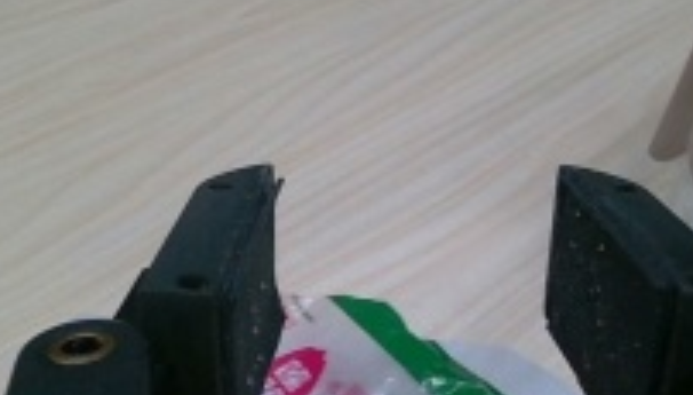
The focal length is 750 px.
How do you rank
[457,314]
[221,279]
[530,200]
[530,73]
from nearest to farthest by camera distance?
[221,279] < [457,314] < [530,200] < [530,73]

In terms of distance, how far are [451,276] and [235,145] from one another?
0.365 ft

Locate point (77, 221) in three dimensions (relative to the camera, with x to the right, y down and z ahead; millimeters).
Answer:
(-105, 10, 293)

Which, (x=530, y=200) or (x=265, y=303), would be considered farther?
(x=530, y=200)

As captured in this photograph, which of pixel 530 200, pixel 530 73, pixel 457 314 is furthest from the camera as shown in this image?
pixel 530 73

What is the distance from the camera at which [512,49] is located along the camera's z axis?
364 millimetres

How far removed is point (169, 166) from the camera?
31.2 centimetres

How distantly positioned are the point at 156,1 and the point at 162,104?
86mm

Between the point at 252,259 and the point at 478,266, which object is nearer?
the point at 252,259

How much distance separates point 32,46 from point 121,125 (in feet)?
0.267

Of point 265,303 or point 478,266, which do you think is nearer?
point 265,303

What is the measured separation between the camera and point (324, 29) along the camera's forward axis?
0.377m

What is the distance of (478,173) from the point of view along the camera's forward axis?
30.6cm

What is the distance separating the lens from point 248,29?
37.8cm

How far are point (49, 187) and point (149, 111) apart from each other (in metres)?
0.056

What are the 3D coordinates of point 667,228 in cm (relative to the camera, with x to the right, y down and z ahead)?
(3.9, 0.4, 9.0)

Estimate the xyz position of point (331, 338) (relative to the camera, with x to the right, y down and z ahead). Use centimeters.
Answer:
(-0.4, 3.6, 19.0)

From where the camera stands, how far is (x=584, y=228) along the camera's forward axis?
97 mm

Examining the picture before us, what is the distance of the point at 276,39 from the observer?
0.371m

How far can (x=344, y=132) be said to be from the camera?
32.5 cm

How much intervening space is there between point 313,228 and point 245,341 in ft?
0.669

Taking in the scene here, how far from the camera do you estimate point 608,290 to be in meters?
0.090

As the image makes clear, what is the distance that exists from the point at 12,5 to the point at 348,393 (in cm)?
31.9
